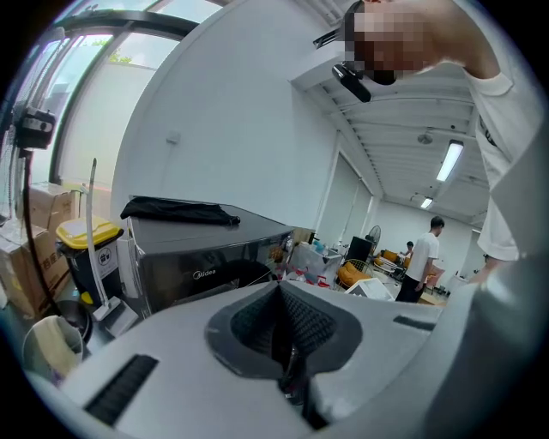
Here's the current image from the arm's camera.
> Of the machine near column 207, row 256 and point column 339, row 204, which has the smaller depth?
the machine near column 207, row 256
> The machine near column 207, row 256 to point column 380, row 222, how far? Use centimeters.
605.6 cm
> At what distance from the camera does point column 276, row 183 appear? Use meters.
1.377 m
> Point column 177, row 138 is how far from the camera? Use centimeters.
73.9 cm
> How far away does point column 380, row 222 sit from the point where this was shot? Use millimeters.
4404 mm
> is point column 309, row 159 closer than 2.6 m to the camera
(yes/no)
yes
